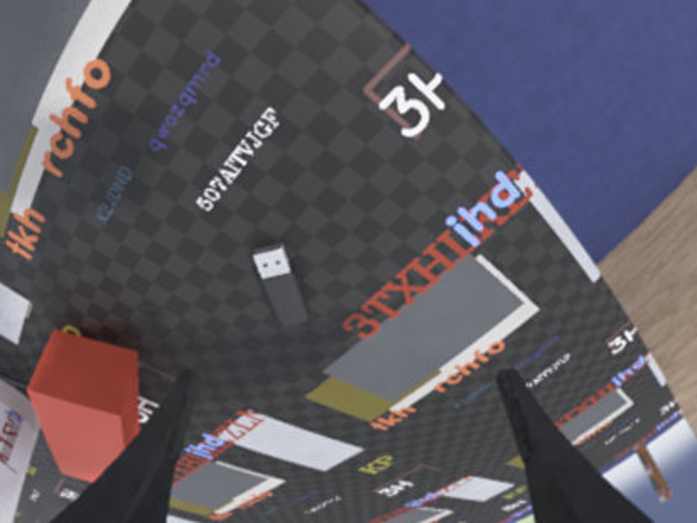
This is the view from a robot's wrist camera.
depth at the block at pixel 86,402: 16 cm.
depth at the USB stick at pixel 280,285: 17 cm.
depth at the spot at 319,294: 18 cm.
